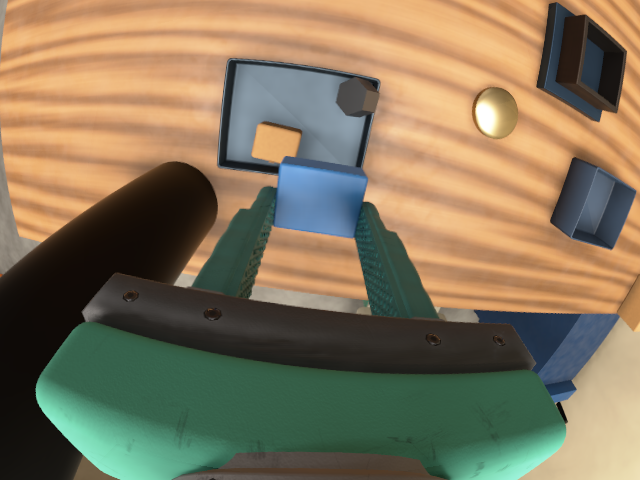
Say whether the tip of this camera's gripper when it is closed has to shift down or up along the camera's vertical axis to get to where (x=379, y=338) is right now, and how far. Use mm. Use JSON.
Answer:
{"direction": "down", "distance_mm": 46}

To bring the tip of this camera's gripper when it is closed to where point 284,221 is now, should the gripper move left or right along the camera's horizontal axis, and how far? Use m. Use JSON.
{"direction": "left", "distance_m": 0.021}

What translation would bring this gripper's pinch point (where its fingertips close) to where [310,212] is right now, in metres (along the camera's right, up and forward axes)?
(-0.004, -0.003, -0.014)

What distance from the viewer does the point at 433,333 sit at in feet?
0.254

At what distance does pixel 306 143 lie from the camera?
13.77 inches

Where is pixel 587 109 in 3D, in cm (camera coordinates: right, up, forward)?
(39.9, 19.5, 29.3)

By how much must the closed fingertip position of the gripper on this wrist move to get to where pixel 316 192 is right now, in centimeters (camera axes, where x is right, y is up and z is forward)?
(0.0, 0.9, -2.0)

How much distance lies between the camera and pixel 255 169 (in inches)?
13.44

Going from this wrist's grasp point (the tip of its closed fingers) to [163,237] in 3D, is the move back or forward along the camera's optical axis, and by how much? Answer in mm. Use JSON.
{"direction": "forward", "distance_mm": 39}

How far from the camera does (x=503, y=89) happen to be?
30.3cm

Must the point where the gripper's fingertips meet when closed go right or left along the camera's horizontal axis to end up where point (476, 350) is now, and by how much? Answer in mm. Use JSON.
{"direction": "right", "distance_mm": 46}

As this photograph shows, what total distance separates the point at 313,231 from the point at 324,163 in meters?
0.046

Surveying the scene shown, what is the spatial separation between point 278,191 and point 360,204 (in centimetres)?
5.3

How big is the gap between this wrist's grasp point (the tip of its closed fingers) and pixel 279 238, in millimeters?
213

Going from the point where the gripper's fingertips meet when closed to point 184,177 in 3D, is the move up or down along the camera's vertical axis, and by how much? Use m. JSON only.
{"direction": "up", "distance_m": 0.053}

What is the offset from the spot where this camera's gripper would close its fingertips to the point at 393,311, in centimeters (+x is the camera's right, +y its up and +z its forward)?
(2.9, -4.7, -10.2)

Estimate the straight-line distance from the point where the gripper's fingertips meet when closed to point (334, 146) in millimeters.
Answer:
173

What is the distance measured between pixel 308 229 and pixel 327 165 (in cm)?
4.4

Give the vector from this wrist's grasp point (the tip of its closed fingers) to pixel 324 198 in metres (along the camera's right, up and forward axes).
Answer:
(0.005, 0.005, -0.018)

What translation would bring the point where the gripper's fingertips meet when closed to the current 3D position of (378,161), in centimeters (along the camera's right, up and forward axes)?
(7.6, 7.7, 15.6)
